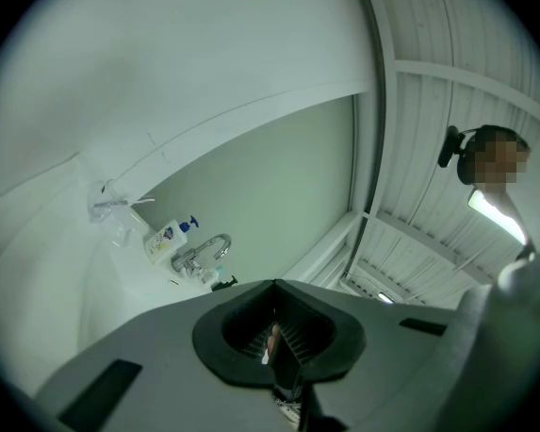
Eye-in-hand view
[INFO] the spot at pixel 315,255 z distance from camera (m): 1.620
[INFO] depth at the spot at pixel 384,133 (m): 1.082
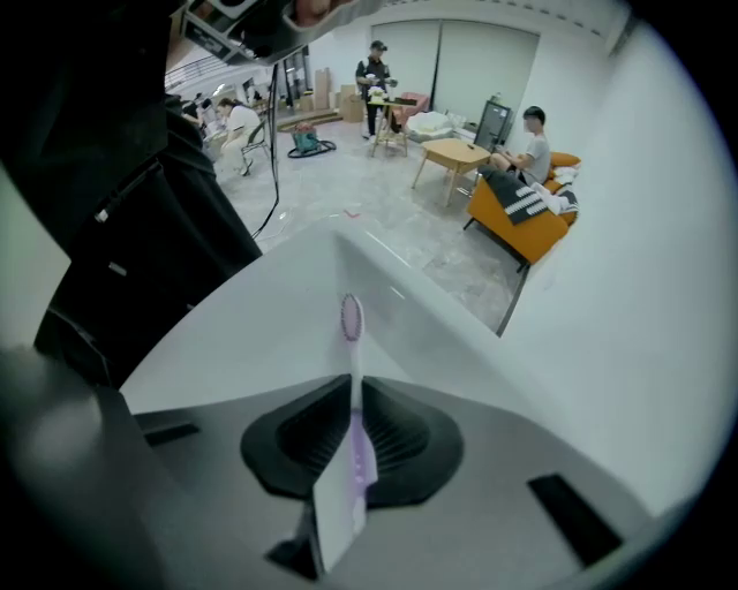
[INFO] the spot at pixel 452,141 z distance from camera (m): 1.333
[INFO] depth at the spot at pixel 309,161 (m): 1.908
